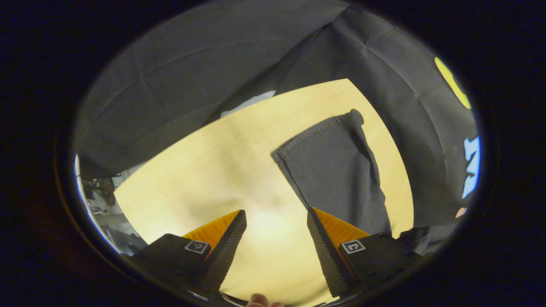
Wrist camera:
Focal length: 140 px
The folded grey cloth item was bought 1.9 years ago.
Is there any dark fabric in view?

Yes, there is.

Report the depth value at the point at column 337, row 170. Measure in cm.

27.4 centimeters

How far would I have to move to get from the point at column 337, row 170 to pixel column 236, row 214 in a straight line (cm)?

23.2 centimeters

What's the range from the camera to pixel column 331, row 169 (cm)?

27.1 centimeters

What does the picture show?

A fisheye view of a two-jawed gripper with orange parts over a light wooden table, with a folded dark grey cloth item on it and dark fabric behind.

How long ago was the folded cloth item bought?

It was bought 1.9 years ago.

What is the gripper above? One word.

Table

